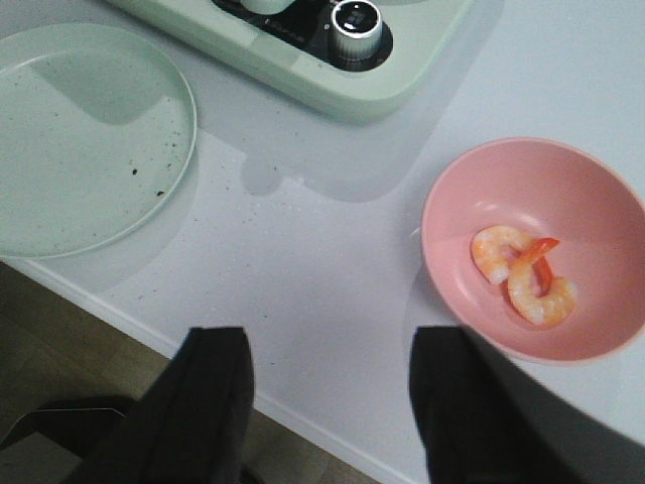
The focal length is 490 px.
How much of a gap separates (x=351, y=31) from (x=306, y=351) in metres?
0.197

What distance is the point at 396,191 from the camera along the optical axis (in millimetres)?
349

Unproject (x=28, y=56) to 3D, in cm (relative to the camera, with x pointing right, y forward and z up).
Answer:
(-22.2, 37.1, 13.0)

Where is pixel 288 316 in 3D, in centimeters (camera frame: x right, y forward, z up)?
(-2.4, 31.1, -5.3)

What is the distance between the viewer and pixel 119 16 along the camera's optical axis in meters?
0.399

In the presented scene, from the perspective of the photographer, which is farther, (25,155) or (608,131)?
(608,131)

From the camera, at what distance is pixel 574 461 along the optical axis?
0.214 feet

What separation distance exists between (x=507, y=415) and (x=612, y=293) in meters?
0.254

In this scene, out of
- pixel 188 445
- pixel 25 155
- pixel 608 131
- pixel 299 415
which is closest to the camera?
pixel 188 445

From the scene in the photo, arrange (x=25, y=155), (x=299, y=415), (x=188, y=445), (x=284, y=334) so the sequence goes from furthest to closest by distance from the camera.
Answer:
(x=25, y=155) → (x=284, y=334) → (x=299, y=415) → (x=188, y=445)

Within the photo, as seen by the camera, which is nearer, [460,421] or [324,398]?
[460,421]

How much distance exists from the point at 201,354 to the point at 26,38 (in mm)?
371

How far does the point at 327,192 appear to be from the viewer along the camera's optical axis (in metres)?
0.347

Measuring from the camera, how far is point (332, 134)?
0.364 m

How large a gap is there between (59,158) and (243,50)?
147mm

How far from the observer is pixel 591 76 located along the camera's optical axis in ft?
1.287

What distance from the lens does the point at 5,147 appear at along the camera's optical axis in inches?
13.57

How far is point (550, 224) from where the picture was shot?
323 millimetres

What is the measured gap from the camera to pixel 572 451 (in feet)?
0.220

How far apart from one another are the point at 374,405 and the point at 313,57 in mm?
218

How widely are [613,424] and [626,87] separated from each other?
0.254 m

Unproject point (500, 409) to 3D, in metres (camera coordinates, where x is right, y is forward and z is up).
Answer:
(0.029, 0.082, -0.029)

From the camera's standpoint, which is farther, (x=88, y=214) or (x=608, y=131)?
(x=608, y=131)
